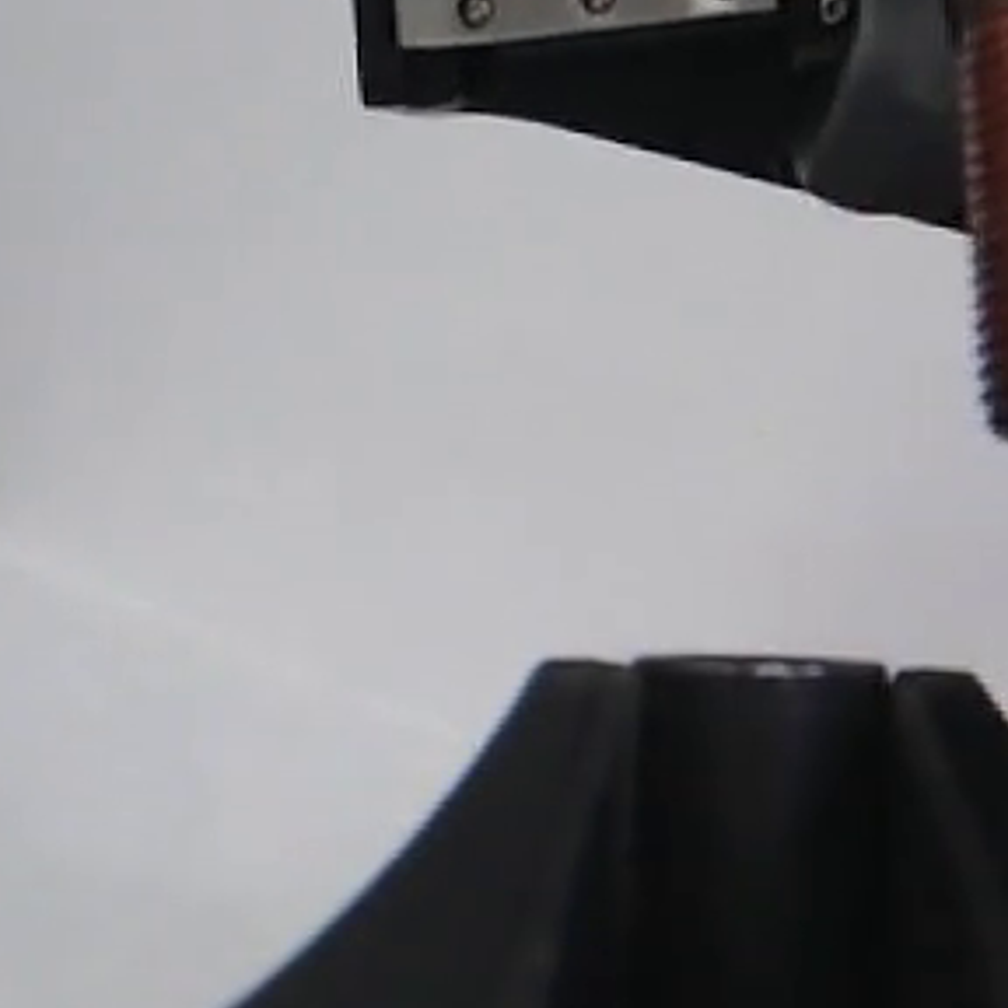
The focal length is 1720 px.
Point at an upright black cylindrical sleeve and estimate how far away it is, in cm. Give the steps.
Pixel: (750, 971)
Edge pixels: (629, 936), (884, 945)
Apparent span = √((884 - 629)² + (945 - 936)²) = 255 px
Actual span ≈ 1.6 cm
Distance from the camera = focal length × actual span / apparent span = 1720 × 1.6 / 255 = 10.8 cm
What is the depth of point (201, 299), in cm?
77.8
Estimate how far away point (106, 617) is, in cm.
80.5
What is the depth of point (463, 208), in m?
0.735
